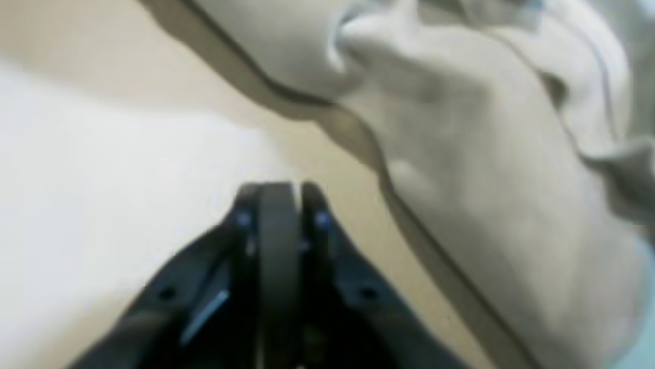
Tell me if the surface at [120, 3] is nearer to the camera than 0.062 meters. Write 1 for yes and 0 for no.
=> 0
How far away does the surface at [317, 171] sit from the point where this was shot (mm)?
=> 158 millimeters
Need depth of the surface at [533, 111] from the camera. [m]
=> 0.16 meters
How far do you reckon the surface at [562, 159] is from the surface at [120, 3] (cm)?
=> 13 centimeters
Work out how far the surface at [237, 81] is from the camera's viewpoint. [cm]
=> 15 centimeters
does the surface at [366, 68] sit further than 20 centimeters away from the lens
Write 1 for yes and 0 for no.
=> 0
